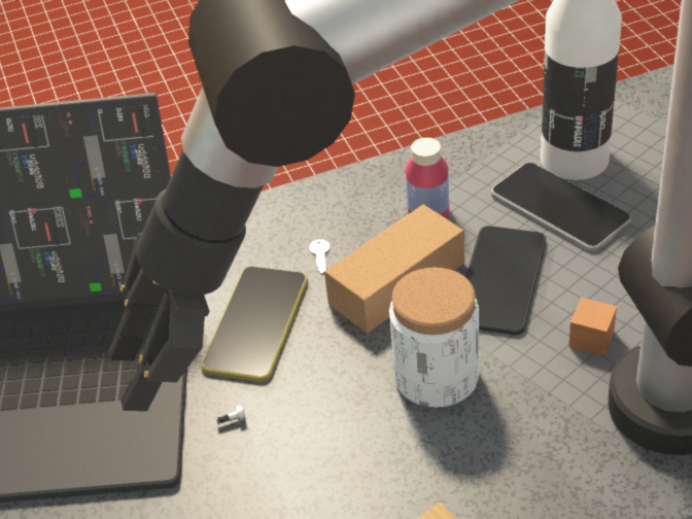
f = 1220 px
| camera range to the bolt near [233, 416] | 113.8 centimetres |
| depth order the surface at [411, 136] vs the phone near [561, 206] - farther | the surface at [411, 136] |
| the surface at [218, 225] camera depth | 78.3 centimetres |
